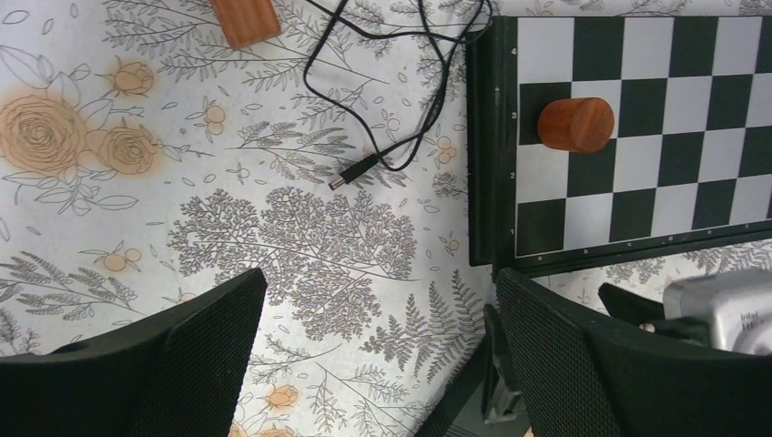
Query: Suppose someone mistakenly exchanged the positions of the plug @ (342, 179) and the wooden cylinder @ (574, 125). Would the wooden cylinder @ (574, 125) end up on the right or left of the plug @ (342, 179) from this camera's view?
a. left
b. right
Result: a.
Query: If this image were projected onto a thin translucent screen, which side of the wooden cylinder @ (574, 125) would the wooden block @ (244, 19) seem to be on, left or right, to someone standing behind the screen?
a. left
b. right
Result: b.
